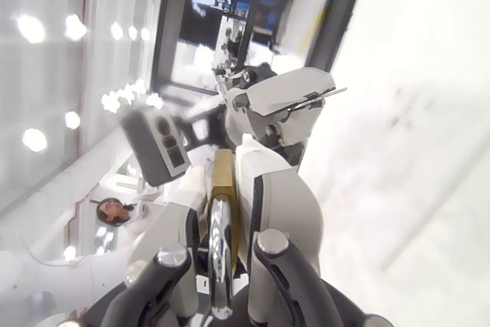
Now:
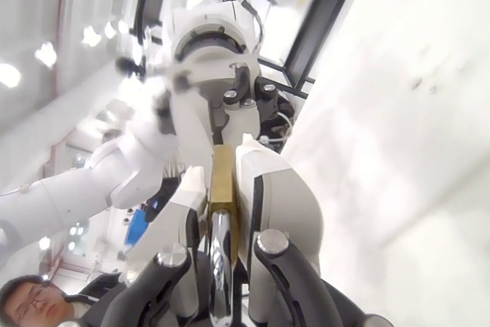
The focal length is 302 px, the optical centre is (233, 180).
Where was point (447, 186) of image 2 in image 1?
[427, 208]
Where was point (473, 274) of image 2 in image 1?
[457, 285]
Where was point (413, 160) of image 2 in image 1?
[399, 188]
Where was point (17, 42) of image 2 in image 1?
[42, 110]
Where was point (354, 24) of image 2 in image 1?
[341, 71]
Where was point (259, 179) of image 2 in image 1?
moved
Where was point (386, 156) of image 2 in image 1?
[377, 187]
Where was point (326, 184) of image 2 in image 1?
[331, 217]
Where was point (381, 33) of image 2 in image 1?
[363, 79]
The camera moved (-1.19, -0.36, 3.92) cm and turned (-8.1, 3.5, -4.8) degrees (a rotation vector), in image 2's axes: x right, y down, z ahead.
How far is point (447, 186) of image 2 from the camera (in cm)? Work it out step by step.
In image 1: (427, 208)
Lens distortion: too large to triangulate
Depth by eye ≈ 21.0 cm
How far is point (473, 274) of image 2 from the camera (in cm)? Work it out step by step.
In image 1: (457, 285)
Lens distortion: too large to triangulate
Depth by eye ≈ 17.7 cm
